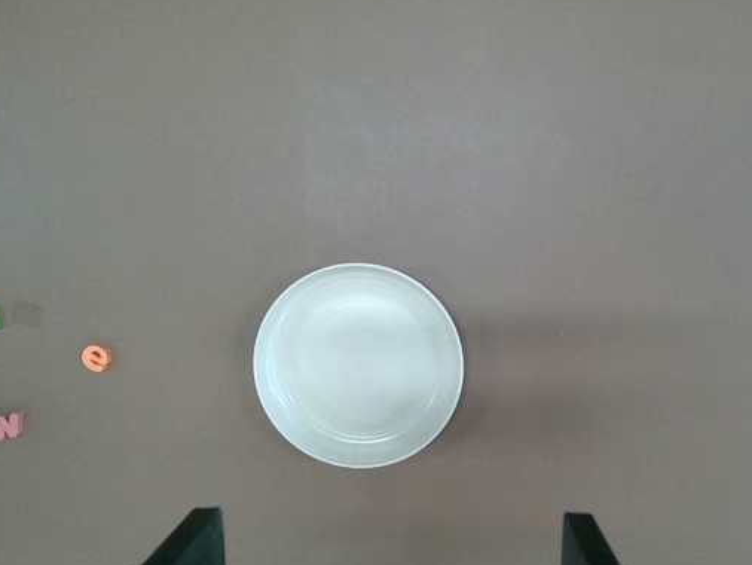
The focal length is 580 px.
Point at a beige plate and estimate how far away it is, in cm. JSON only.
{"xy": [358, 366], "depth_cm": 56.2}
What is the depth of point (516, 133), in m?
0.529
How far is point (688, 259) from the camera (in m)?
0.542
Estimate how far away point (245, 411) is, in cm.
57.5
